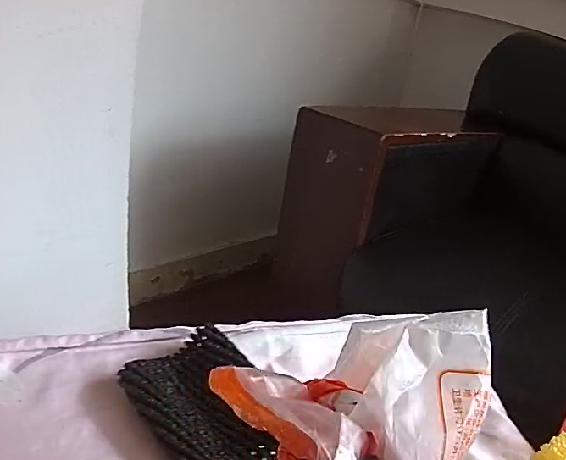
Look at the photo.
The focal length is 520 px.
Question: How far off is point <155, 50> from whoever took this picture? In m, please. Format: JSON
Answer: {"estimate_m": 1.04}

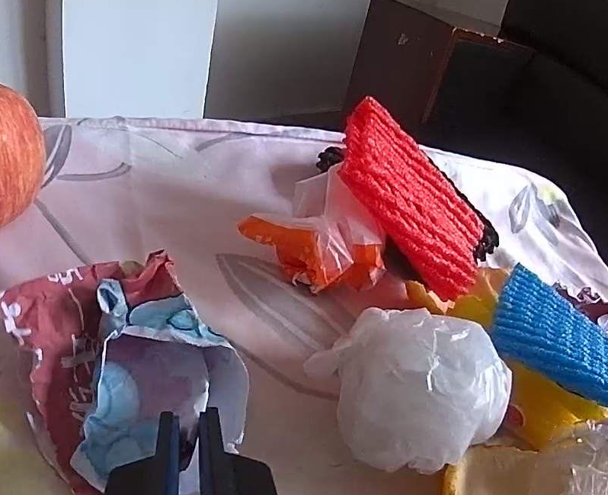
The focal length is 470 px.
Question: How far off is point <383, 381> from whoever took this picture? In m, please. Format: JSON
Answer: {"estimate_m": 0.14}

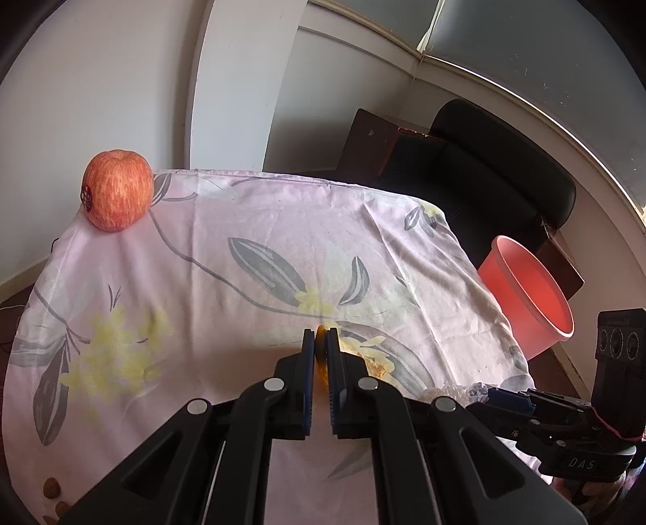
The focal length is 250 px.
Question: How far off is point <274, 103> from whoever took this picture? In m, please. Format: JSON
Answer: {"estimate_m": 0.65}

